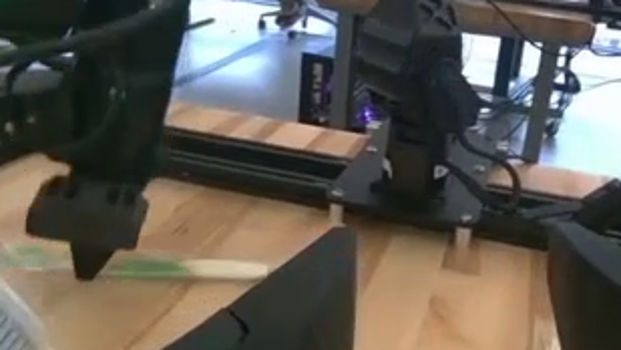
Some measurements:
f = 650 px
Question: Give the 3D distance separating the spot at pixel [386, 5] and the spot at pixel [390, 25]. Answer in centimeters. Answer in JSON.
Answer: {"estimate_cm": 1.8}

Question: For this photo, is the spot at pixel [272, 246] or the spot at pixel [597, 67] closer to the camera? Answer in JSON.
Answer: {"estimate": "spot at pixel [272, 246]"}

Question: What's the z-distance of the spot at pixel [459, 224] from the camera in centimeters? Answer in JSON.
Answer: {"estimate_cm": 50.7}

